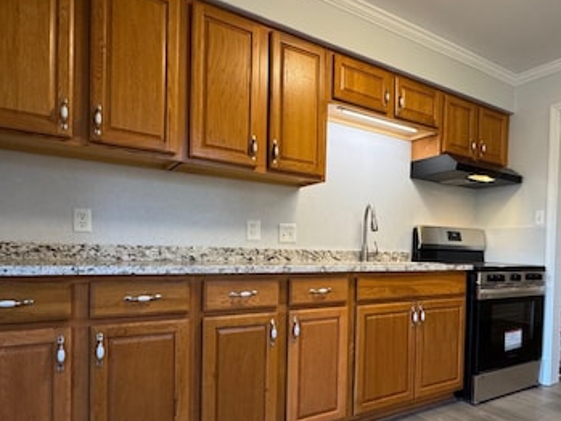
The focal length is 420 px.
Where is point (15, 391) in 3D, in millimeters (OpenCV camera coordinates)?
(-848, 612, 1557)

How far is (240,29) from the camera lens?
90.5 inches

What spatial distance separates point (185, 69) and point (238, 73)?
247mm

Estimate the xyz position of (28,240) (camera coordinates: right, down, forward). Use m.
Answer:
(-1.06, 0.15, 2.12)

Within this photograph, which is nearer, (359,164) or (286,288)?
(286,288)

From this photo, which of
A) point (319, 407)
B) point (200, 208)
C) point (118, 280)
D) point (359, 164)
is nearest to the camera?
point (118, 280)

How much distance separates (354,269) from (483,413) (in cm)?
128

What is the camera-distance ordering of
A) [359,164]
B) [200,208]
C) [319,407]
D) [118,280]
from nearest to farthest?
[118,280]
[319,407]
[200,208]
[359,164]

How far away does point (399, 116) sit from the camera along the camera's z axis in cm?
274

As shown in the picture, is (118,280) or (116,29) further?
(116,29)

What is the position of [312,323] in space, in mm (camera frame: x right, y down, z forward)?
(168, 563, 2038)

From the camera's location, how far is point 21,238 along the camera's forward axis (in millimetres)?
2116

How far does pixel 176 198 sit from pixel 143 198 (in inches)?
5.9

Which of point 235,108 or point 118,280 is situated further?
point 235,108

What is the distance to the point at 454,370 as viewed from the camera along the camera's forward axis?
245 cm

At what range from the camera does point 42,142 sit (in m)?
1.98

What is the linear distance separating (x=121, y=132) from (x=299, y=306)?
108cm

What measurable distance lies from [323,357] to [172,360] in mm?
718

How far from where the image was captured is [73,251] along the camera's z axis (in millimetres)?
2166

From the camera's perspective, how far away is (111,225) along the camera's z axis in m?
2.26

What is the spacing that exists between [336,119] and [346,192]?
47 centimetres

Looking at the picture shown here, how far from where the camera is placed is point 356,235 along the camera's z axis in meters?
2.84

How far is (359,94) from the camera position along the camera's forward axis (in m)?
2.61
